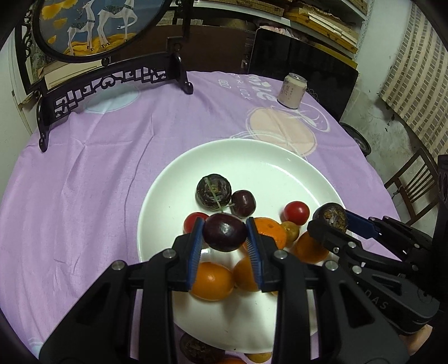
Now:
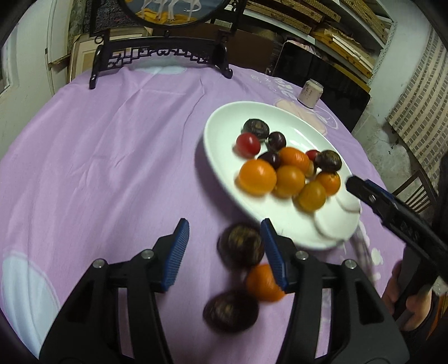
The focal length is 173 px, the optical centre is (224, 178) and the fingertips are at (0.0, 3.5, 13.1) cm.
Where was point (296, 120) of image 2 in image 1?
[274, 149]
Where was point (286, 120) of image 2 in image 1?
[260, 153]
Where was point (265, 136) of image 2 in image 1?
[225, 201]
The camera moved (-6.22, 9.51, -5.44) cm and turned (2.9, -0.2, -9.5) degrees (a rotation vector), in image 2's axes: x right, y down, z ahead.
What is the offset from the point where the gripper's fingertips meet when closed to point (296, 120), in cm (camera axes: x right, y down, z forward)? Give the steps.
Match in image 1: (274, 149)
Lens distortion: too large to triangulate
Depth by eye ≈ 29.9 cm
Right of the camera ≈ 14.1 cm
Down from the camera ≈ -11.2 cm
From the fingertips = (right, down, depth) - fingertips = (14.1, -11.2, 29.9) - (0.0, 3.5, 13.1) = (14.1, -14.7, 16.8) cm
Between the fingers? no
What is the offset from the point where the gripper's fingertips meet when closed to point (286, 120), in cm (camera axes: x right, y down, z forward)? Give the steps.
Match in image 1: (260, 153)
Lens distortion: too large to triangulate
Depth by eye ≈ 29.8 cm
Right of the camera ≈ 11.9 cm
Down from the camera ≈ -10.9 cm
From the fingertips = (right, down, depth) - fingertips = (11.9, -10.9, 29.8) - (0.0, 3.5, 13.1) = (11.9, -14.4, 16.7) cm
Between the fingers? no
